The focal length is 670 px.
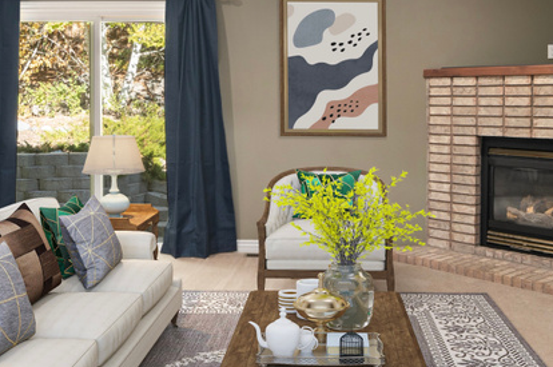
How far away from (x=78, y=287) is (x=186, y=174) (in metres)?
2.51

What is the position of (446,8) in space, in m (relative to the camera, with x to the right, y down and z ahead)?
(1.50, -1.54, 5.68)

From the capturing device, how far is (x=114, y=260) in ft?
12.0

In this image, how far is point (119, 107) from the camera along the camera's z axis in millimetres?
6111

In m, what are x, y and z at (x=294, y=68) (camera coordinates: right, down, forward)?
(0.17, -1.01, 5.82)

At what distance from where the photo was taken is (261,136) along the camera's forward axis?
19.4ft

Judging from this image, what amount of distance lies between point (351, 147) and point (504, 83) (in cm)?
140

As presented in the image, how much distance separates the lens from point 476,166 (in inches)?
214

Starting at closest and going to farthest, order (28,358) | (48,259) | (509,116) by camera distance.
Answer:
(28,358)
(48,259)
(509,116)

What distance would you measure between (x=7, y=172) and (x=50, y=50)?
3.73ft

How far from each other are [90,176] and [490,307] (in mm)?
3707

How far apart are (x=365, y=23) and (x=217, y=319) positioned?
2.93 m

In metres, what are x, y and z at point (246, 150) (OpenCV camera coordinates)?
(-0.25, -0.31, 5.94)

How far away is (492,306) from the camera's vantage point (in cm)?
436

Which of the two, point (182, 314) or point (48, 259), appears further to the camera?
point (182, 314)

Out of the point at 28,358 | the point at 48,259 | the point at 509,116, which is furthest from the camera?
the point at 509,116

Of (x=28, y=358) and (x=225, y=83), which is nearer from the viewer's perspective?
(x=28, y=358)

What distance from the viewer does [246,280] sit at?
5101mm

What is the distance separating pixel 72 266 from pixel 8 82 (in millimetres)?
2962

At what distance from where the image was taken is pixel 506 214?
535cm

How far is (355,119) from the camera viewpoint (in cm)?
581

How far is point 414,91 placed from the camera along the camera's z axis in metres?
5.76

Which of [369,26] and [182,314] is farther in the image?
[369,26]
